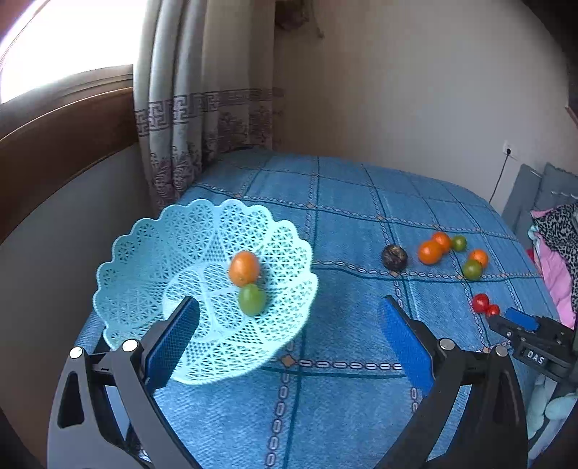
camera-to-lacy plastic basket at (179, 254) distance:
9.8 in.
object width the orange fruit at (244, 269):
1.3 in.
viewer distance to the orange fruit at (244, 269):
8.4 in.
